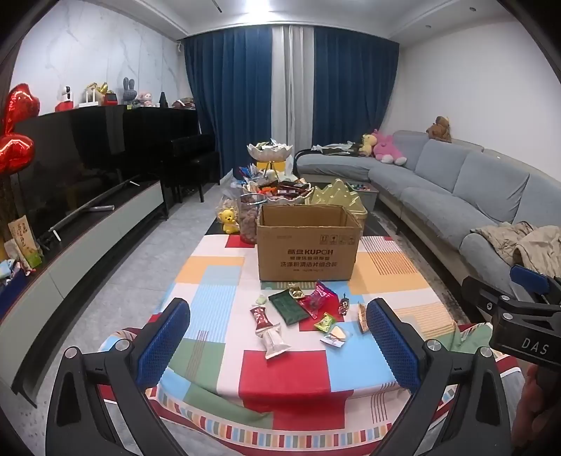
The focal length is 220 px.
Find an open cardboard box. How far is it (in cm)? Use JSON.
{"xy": [308, 246], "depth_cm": 47.1}
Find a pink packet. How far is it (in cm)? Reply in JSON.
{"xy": [317, 298], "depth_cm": 43.8}
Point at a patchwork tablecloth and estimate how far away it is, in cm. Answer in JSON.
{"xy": [280, 371], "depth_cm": 32.2}
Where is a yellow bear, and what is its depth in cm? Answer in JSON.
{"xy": [228, 219], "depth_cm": 73.7}
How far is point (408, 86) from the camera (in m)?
2.091
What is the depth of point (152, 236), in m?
1.593
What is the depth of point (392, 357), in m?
0.074
